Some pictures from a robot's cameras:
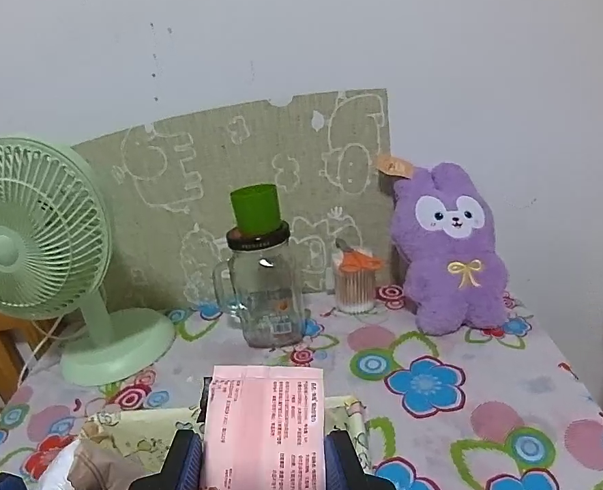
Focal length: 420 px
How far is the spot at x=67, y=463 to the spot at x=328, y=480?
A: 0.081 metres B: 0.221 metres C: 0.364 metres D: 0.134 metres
A
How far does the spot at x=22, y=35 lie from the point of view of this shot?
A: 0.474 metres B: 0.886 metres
A
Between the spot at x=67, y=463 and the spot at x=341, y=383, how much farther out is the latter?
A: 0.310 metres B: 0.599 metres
A
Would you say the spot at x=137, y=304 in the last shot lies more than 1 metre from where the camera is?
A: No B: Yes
A
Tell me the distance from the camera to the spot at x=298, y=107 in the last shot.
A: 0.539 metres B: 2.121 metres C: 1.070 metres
A
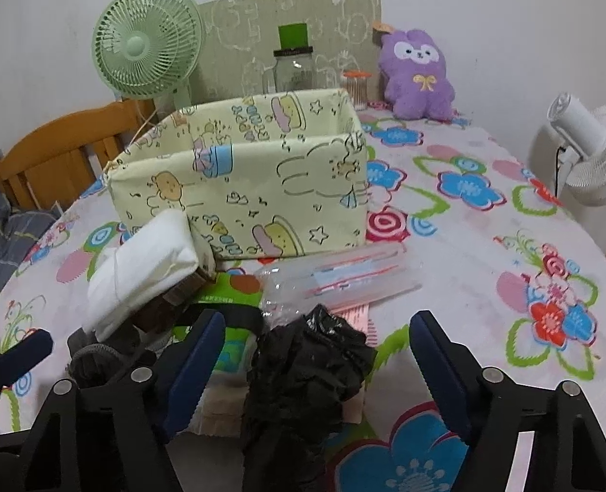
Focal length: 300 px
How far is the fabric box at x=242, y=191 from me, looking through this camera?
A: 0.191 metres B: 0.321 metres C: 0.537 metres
A
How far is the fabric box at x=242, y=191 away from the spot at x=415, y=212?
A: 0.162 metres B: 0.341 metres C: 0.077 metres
A
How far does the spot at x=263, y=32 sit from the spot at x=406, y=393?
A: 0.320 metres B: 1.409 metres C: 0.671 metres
C
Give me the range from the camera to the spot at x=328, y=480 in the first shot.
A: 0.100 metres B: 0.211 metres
A
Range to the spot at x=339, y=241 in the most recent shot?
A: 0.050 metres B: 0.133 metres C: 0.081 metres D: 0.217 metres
D
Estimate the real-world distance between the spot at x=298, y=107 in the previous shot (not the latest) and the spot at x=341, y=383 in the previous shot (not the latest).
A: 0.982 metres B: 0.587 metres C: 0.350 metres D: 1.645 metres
C
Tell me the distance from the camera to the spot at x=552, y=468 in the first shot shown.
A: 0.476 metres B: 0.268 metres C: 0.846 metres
B
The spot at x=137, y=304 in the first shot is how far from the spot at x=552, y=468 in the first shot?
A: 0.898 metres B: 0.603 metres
B
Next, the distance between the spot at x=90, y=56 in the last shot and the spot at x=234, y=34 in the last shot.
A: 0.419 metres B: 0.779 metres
A
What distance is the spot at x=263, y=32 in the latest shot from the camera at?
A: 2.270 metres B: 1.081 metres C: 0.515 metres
C
